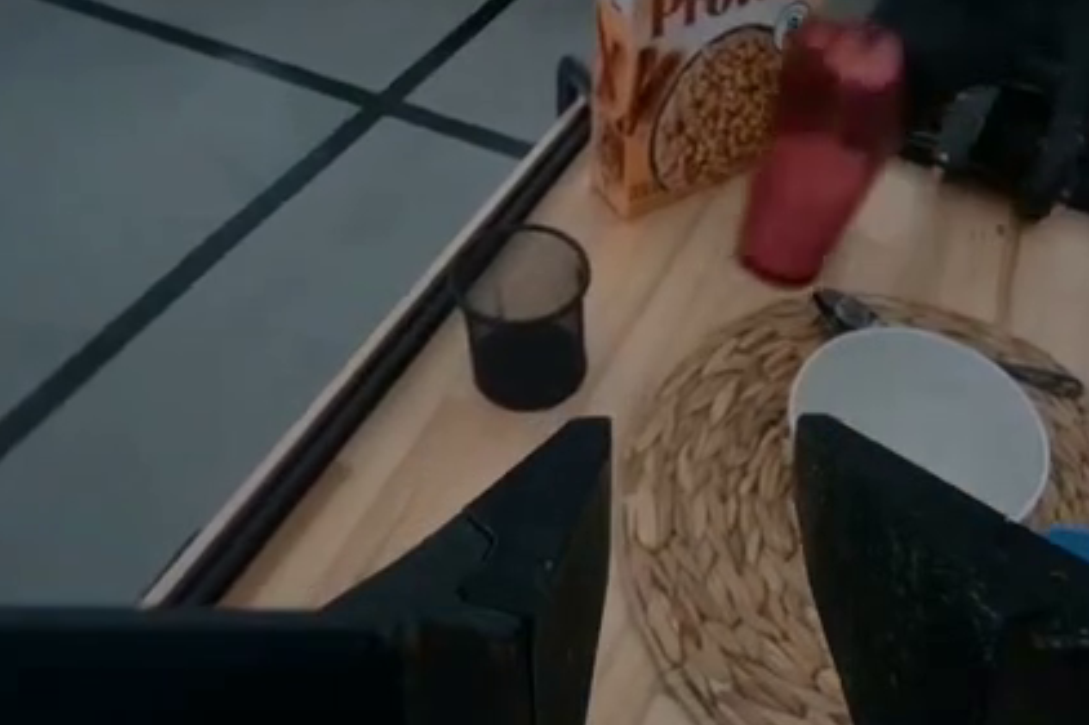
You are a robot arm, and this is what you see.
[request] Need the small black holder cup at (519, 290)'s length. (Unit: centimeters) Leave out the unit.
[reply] 12.9
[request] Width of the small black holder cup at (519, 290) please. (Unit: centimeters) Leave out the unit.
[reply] 7.4
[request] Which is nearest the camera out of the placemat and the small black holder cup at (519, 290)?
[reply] placemat
